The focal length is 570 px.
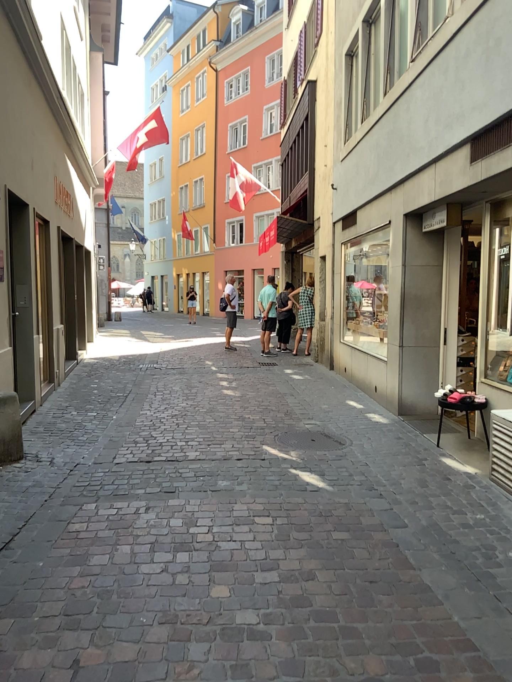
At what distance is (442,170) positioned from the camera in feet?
15.9

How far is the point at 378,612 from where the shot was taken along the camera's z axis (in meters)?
2.45

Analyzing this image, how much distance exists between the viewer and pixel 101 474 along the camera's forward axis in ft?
13.9

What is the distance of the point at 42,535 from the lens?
3.21 meters

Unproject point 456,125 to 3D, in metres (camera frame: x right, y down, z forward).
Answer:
(1.54, -1.65, 4.40)

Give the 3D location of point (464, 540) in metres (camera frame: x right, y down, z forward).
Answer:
(1.16, 1.13, 3.19)

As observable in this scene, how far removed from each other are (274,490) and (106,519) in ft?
3.83

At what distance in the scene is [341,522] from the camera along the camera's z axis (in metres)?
3.44

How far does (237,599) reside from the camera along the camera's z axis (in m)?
2.53

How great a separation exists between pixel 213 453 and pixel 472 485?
2055 millimetres

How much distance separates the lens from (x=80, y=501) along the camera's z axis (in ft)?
12.2

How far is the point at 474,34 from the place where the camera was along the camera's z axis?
13.5ft

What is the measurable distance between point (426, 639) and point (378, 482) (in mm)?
1942

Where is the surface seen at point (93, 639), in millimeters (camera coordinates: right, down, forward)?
(-646, 1186, 2244)

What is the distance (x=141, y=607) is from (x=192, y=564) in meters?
0.42

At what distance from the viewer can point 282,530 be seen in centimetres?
329
